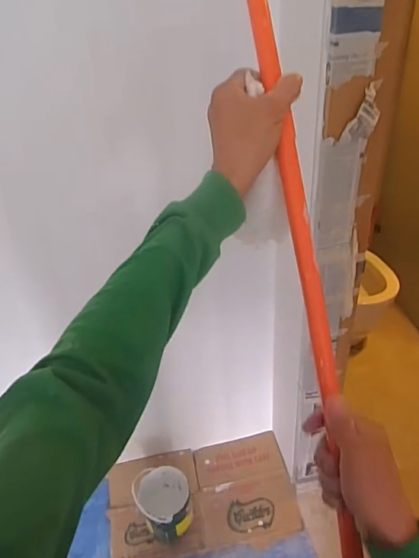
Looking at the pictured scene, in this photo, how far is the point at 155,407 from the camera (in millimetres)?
1637

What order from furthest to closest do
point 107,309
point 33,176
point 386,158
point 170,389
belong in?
point 386,158 → point 170,389 → point 33,176 → point 107,309

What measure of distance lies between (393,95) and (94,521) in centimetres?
229.6

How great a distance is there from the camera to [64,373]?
35.9cm

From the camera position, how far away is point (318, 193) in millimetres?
894

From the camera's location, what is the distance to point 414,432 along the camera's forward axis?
184.7 cm

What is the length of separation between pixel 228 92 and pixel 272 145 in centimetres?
6.4

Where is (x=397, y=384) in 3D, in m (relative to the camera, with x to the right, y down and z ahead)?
(0.851, 0.480, 2.004)

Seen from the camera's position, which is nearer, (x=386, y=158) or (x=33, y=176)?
(x=33, y=176)

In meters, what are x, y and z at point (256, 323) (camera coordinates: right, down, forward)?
(0.158, 0.149, 1.491)

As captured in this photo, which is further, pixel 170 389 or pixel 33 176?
pixel 170 389

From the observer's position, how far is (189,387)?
1611mm

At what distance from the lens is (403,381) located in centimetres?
200.6

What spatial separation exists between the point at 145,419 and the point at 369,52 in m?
1.361

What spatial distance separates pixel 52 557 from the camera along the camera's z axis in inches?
11.38

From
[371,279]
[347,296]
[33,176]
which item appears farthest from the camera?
[371,279]

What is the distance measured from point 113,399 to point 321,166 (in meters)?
0.653

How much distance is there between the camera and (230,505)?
1.568m

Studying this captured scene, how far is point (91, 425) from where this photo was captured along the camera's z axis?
0.346 m

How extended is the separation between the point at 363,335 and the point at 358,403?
357 millimetres

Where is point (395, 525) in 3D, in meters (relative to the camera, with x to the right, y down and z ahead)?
(0.148, 0.196, 0.350)

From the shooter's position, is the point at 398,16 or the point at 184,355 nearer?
the point at 184,355

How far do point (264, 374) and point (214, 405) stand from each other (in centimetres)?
22.8
